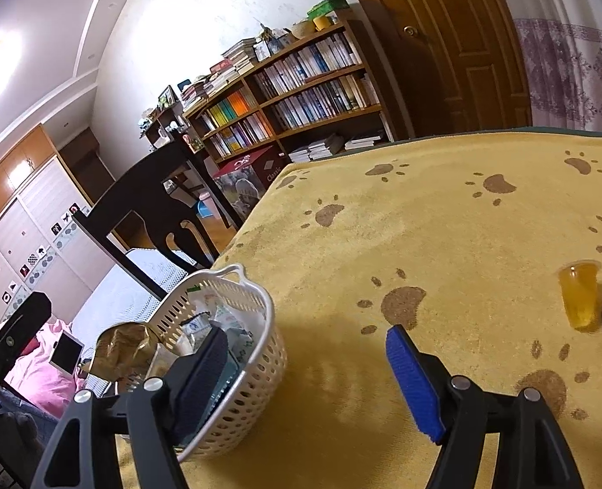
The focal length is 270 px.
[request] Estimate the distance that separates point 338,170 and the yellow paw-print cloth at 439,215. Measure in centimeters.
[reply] 20.5 centimeters
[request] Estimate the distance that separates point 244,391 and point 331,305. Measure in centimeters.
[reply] 12.4 centimeters
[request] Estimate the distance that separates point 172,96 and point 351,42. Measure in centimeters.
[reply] 198.8 centimeters
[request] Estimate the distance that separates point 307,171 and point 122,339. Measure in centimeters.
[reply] 39.0 centimeters
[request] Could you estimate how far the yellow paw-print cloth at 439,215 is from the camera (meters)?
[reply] 0.263 meters
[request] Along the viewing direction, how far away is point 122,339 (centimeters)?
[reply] 18.7 centimeters
